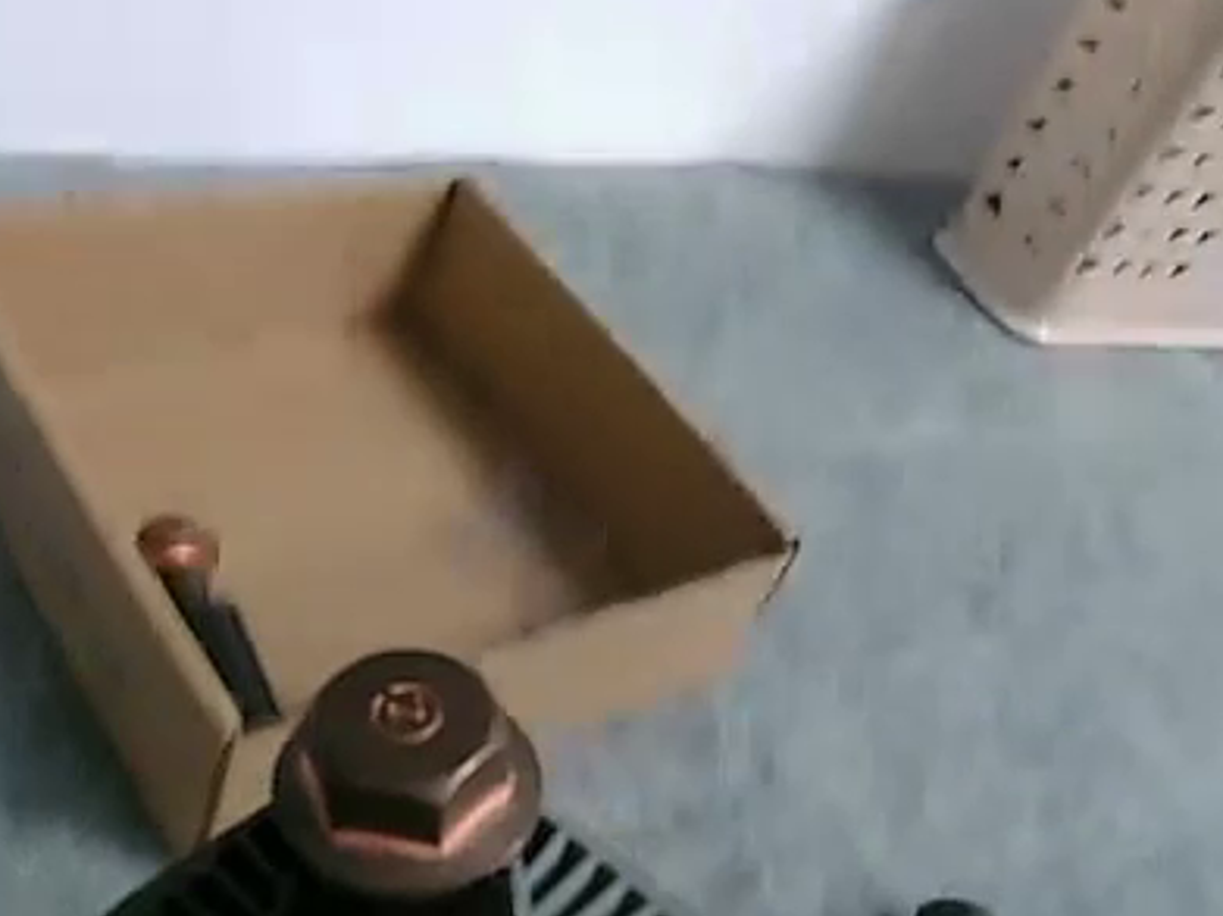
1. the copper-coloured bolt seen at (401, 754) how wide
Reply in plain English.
The width across the copper-coloured bolt seen at (401, 754) works out to 1.9 cm.
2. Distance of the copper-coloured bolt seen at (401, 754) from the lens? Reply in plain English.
In camera coordinates, the copper-coloured bolt seen at (401, 754) has a depth of 10.8 cm.
